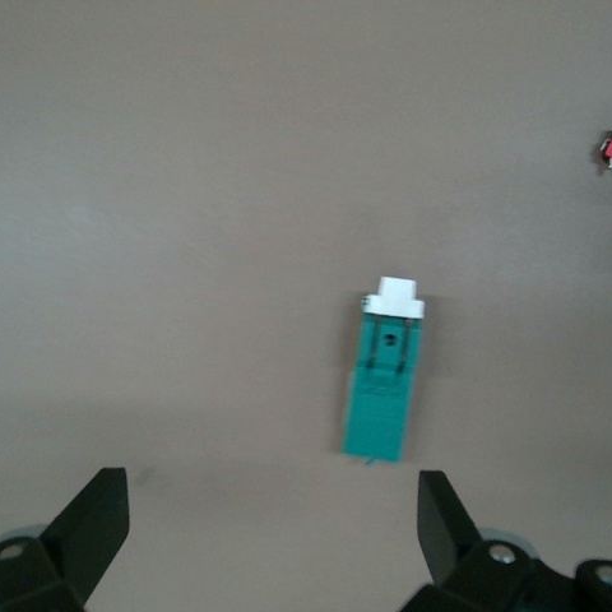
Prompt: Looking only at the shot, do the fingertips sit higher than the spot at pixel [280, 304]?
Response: no

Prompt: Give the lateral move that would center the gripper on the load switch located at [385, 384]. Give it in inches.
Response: right by 2.7

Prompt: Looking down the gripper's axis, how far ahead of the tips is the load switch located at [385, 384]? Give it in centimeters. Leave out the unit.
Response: 19.5

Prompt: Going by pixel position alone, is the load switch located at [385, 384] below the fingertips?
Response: no

